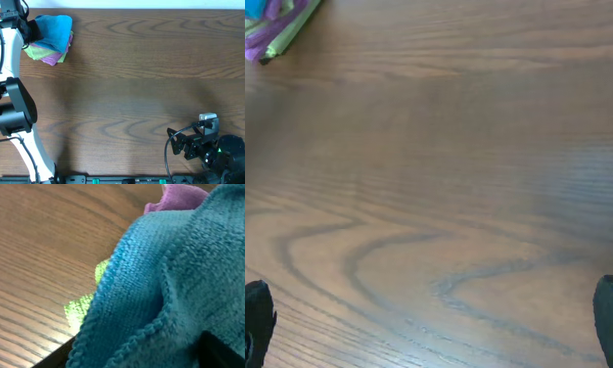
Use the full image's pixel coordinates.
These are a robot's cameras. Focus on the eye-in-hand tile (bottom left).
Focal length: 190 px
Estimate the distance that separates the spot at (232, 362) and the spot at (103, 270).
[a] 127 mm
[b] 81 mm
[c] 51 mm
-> [a]
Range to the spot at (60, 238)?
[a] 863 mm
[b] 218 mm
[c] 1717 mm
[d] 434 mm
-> [b]
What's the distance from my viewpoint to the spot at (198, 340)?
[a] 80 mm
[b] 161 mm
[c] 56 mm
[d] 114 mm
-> [a]
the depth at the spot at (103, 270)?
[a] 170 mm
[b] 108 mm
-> [a]
